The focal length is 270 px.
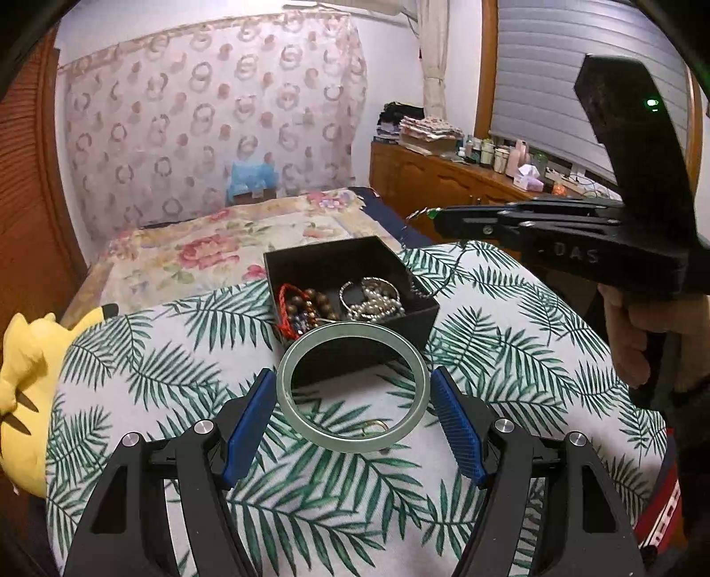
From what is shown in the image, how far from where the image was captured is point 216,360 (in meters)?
0.229

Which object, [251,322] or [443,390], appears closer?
[443,390]

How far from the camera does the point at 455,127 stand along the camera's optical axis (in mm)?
1487

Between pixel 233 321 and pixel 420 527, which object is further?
pixel 233 321

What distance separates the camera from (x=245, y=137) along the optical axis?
5.161 feet

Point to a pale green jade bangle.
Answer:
(306, 428)

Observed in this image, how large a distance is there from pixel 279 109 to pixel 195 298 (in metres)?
1.889

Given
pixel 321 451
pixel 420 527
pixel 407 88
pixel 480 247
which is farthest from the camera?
pixel 407 88

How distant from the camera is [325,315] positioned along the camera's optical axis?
0.269 meters

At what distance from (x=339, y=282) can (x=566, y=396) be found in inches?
11.18

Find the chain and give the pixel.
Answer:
[449, 277]

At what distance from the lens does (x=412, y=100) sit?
5.756 feet

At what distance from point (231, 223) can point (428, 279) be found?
3.522ft

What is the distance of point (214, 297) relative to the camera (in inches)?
11.52

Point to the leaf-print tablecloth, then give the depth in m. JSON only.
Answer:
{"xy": [133, 368], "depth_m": 0.205}

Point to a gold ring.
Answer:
[375, 428]

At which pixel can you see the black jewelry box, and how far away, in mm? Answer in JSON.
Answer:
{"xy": [426, 306], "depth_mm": 233}

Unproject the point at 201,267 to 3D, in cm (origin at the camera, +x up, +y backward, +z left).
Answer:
(12.2, -84.5, 53.6)

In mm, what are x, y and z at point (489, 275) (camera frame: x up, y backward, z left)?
(38, -360, -194)

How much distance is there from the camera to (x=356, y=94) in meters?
1.659

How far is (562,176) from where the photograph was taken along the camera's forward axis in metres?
1.107

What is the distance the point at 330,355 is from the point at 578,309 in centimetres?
153.2
